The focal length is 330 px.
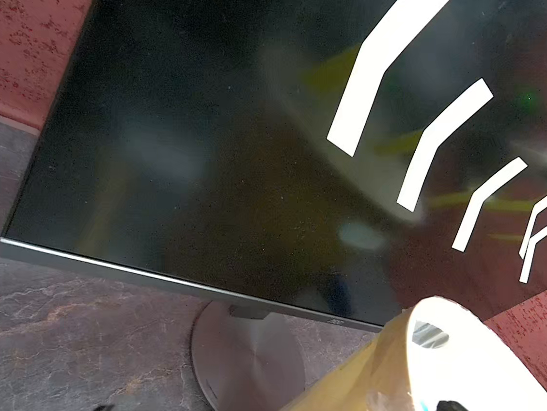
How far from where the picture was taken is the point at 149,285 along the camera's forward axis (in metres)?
0.233

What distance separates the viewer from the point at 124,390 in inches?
13.65

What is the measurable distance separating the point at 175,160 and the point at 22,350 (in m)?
0.293

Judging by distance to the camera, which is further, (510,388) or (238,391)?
(238,391)

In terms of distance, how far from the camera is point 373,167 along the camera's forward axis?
0.202m

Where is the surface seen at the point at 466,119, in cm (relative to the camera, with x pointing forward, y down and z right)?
(19.1, -4.6, 11.2)

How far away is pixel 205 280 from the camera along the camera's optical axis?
24.4cm

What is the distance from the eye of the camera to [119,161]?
0.160 m

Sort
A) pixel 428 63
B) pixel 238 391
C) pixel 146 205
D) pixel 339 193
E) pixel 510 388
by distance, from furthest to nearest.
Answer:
1. pixel 238 391
2. pixel 510 388
3. pixel 339 193
4. pixel 146 205
5. pixel 428 63

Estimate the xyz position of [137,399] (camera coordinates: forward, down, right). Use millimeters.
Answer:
(347, 202, -151)

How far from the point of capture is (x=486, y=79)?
0.175m

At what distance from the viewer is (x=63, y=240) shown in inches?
7.30

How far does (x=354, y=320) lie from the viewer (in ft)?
1.222

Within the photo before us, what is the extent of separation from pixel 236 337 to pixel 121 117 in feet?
1.278

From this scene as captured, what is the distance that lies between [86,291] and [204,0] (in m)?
0.374

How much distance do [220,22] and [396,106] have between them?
97 millimetres

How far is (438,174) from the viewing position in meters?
0.220

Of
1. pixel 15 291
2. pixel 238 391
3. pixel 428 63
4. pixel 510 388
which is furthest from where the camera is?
pixel 238 391

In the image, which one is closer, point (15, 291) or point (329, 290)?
point (329, 290)

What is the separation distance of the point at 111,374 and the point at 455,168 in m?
0.382

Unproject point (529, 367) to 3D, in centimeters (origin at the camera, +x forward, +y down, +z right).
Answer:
(67.9, 33.3, 56.2)

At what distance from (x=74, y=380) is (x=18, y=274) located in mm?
127

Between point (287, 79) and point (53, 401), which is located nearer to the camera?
point (287, 79)
